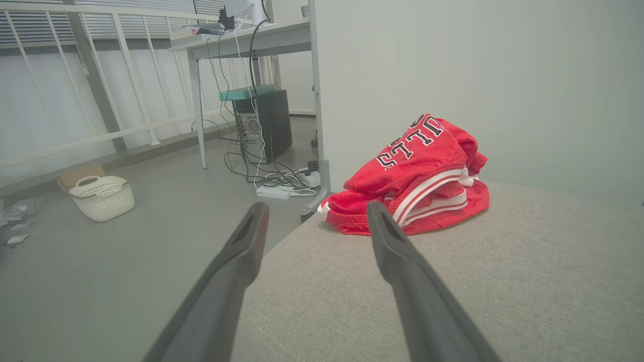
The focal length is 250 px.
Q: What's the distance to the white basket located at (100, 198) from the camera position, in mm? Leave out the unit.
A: 1113
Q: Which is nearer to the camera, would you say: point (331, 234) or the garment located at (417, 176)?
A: garment located at (417, 176)
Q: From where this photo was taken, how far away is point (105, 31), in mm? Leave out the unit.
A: 1549
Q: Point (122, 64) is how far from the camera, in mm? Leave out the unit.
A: 1683
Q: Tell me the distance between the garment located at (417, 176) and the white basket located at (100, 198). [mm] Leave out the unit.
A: 1401
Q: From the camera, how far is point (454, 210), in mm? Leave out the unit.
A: 356
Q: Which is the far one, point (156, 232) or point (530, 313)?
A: point (156, 232)
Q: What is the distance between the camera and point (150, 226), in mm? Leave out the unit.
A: 1145
